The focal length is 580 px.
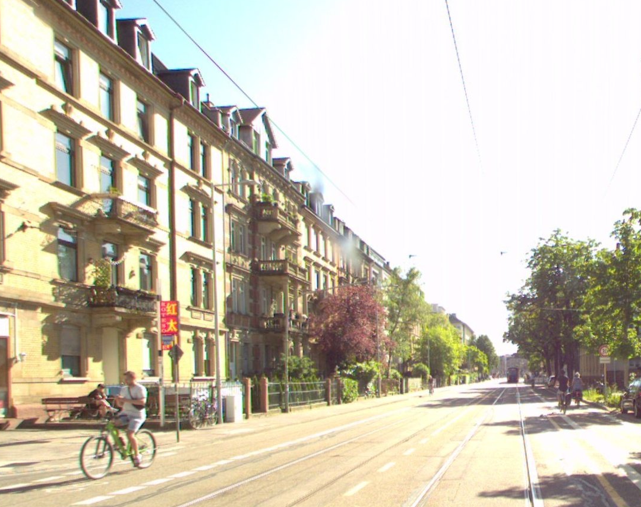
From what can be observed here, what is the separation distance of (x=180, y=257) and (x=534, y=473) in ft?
90.2

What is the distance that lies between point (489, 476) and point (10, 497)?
20.9 feet

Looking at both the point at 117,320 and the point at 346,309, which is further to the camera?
the point at 346,309

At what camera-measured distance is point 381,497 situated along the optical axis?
682 cm

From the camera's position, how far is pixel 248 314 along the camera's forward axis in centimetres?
3974

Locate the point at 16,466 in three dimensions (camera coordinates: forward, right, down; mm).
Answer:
(13171, -5717, 4237)

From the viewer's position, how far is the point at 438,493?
269 inches

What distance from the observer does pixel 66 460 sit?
13634 millimetres

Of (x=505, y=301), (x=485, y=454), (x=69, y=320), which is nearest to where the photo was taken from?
(x=485, y=454)

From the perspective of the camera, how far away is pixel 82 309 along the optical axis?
2661cm

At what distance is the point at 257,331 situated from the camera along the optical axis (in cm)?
4027

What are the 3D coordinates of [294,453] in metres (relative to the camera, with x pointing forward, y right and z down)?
(11.76, -0.51, 3.91)

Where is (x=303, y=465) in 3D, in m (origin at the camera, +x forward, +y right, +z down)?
(9.98, -0.30, 3.54)

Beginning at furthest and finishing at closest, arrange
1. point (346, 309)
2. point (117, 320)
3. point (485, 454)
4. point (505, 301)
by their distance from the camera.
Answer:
1. point (505, 301)
2. point (346, 309)
3. point (117, 320)
4. point (485, 454)

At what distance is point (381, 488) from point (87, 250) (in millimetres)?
22162

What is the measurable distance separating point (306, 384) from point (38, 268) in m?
12.7

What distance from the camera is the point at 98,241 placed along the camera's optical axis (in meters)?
28.1

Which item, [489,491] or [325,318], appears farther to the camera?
[325,318]

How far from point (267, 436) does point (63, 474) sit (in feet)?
19.3

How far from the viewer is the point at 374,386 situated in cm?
4320

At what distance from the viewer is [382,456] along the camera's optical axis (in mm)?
10411

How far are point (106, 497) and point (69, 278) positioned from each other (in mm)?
19110
